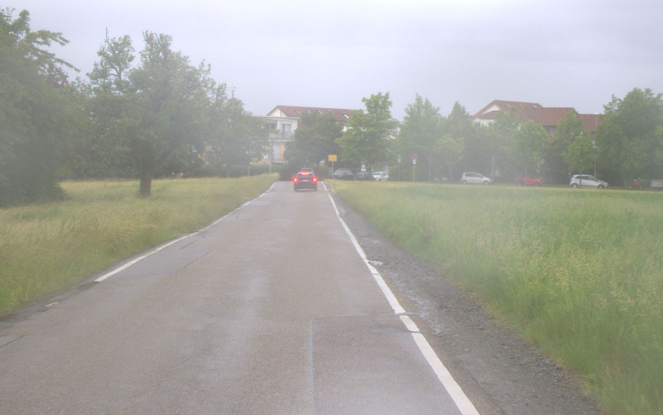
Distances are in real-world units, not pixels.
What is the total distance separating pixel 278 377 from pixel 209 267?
11250 millimetres

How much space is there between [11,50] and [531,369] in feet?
132

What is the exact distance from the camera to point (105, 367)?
10.4 metres

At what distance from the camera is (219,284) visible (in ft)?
59.7

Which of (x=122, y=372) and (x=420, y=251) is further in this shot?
(x=420, y=251)

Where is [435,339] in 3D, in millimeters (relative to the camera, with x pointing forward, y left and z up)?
(12871, -1038, -1307)

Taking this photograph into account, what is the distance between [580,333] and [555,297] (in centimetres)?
157

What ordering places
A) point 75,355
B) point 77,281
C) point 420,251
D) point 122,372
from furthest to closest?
1. point 420,251
2. point 77,281
3. point 75,355
4. point 122,372

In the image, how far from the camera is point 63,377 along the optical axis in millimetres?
9782

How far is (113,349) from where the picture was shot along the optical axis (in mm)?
11338

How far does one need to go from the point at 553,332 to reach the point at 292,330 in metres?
2.63

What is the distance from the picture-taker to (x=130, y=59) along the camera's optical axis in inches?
2483

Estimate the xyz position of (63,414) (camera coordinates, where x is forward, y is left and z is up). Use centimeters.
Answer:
(828, 173, -133)

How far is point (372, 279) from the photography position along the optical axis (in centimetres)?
1960

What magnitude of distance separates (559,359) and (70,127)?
41.8 m

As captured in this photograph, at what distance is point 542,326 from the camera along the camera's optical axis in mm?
12804

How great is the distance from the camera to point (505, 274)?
54.2 feet

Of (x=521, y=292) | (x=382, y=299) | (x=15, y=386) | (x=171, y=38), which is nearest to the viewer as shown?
(x=15, y=386)

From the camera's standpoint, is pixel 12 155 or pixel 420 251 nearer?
pixel 420 251

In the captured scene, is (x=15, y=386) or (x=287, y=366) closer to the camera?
(x=15, y=386)

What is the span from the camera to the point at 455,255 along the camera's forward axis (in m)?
22.1

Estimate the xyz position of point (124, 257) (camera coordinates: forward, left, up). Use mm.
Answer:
(24487, 3954, -939)

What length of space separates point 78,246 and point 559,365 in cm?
1029
